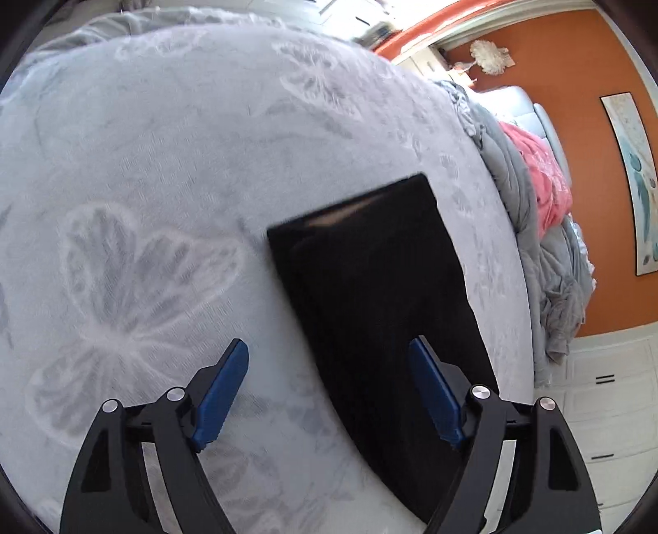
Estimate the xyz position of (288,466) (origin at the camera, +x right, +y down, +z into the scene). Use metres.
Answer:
(-0.026, 0.116, 0.122)

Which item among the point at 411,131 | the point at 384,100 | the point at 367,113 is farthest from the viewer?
the point at 411,131

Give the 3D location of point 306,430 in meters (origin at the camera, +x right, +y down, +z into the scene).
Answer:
(-0.015, 0.095, 0.136)

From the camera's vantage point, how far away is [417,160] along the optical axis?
290 millimetres

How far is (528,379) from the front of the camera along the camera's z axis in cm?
87.7

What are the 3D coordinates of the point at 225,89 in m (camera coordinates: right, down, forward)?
(-0.073, -0.128, 0.129)

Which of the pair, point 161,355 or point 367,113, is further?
point 367,113

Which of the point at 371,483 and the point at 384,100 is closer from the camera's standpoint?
the point at 371,483

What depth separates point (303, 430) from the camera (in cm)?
13.4

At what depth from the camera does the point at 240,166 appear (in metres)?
0.133

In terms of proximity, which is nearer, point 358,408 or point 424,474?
point 358,408

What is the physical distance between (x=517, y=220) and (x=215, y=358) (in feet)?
3.669

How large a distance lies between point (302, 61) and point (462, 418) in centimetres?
28.8

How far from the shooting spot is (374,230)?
7.03 inches

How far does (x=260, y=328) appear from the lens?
0.129m

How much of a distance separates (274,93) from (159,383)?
0.204 m

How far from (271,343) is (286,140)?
133mm

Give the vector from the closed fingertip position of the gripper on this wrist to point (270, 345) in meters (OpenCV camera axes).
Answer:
(-0.032, 0.003, 0.001)

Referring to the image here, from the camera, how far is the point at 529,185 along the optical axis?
2.354ft

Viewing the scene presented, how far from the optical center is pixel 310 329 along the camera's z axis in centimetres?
14.4

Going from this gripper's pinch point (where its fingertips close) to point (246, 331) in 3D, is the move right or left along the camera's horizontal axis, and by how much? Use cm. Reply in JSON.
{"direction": "left", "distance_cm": 4.3}

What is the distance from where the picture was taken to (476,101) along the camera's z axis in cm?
70.8

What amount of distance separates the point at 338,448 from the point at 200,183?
0.615 ft

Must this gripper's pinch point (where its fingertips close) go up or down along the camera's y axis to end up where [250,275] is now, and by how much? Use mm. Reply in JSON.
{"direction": "up", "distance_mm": 35}

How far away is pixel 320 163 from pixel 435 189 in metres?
0.204

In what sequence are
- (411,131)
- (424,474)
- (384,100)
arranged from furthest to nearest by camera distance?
1. (411,131)
2. (384,100)
3. (424,474)

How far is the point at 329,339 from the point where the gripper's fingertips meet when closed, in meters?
0.014
